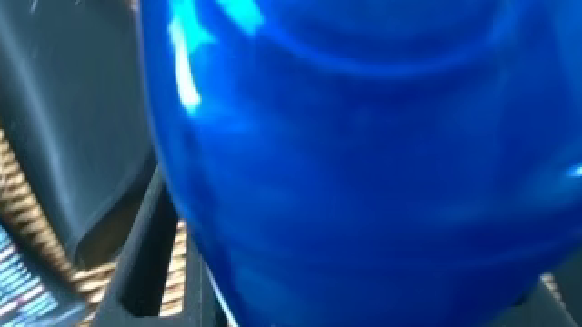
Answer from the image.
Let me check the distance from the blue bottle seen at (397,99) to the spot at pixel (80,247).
approximately 16.8 cm
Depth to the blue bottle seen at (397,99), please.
approximately 5.1 cm
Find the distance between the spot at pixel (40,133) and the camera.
approximately 20.0 cm
